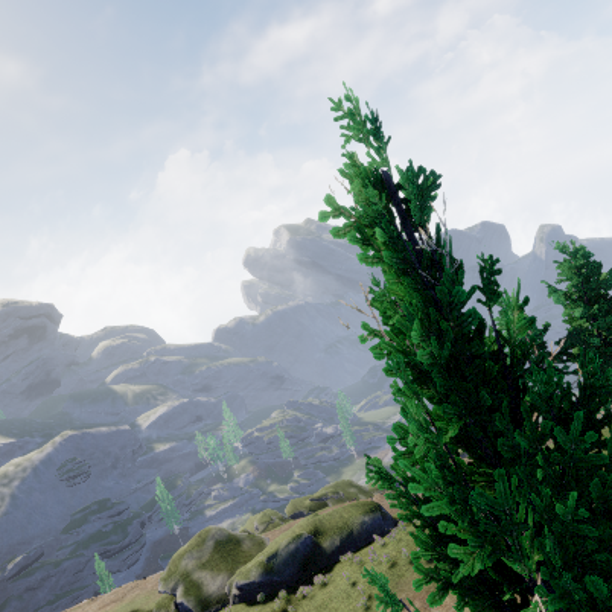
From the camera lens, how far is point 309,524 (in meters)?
36.1

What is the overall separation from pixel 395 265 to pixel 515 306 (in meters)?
0.82

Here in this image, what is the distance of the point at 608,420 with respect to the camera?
2.89 m

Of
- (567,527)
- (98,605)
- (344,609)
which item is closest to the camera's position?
(567,527)

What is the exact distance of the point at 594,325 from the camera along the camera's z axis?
94.6 feet

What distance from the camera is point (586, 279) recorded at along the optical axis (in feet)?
96.4

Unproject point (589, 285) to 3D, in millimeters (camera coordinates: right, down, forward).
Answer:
(15670, -1165, 28685)

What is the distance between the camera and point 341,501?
60.7 m

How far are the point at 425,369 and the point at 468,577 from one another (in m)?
1.65

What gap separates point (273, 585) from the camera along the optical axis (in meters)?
34.3

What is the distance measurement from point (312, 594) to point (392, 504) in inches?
1290

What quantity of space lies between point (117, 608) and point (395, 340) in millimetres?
60668

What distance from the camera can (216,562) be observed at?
129ft

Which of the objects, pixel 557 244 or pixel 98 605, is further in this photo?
pixel 98 605

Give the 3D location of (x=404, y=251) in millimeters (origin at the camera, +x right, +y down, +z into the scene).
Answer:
(590, -336, 3076)

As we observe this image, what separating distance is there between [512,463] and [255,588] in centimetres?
3692

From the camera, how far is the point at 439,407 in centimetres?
311

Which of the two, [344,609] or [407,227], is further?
[344,609]

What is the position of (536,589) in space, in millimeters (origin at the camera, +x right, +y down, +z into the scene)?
(1271, 1587, 2857)

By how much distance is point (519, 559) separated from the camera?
2.94 m

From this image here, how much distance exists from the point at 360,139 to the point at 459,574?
2790 millimetres

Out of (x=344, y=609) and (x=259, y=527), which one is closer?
(x=344, y=609)

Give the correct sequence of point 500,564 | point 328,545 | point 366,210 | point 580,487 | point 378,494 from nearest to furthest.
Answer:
1. point 580,487
2. point 366,210
3. point 500,564
4. point 328,545
5. point 378,494
